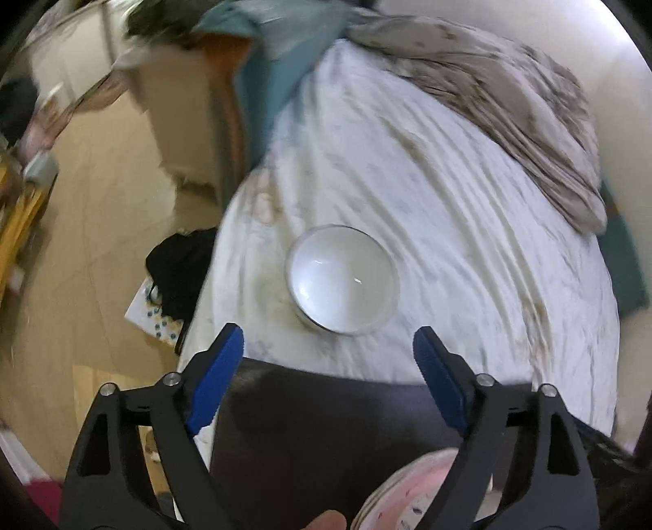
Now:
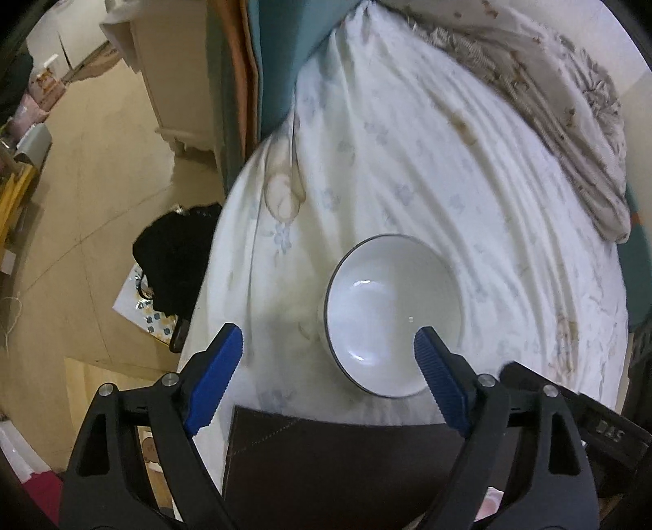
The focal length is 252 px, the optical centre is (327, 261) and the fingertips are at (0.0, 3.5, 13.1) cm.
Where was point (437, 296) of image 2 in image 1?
[377, 270]
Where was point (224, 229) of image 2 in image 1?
[224, 233]
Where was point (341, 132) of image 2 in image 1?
[307, 162]
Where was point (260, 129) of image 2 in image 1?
[247, 164]
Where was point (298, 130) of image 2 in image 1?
[276, 162]
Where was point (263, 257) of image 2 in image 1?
[250, 247]
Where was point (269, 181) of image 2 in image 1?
[255, 198]
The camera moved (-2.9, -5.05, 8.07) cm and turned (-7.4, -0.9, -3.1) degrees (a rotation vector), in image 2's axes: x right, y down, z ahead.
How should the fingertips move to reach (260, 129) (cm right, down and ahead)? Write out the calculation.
In image 1: (247, 164)
Lens distortion: too large to triangulate
Depth by eye ≈ 20.5 cm
Right of the camera ≈ -6.3 cm
Down from the camera ≈ -12.3 cm
From the fingertips = (right, down, depth) − fingertips = (-6.3, -12.3, 20.5) − (0.0, 3.5, 13.1) = (-6.3, -15.8, 7.4) cm
Would closing now pinch that exact spot? no
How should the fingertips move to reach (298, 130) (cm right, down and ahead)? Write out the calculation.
In image 1: (276, 162)
Lens distortion: too large to triangulate
Depth by eye ≈ 21.1 cm
Right of the camera ≈ -2.7 cm
Down from the camera ≈ -12.3 cm
From the fingertips = (right, down, depth) − fingertips = (-2.7, -12.3, 21.1) − (0.0, 3.5, 13.1) = (-2.7, -15.8, 8.0) cm
Would closing now pinch that exact spot? no
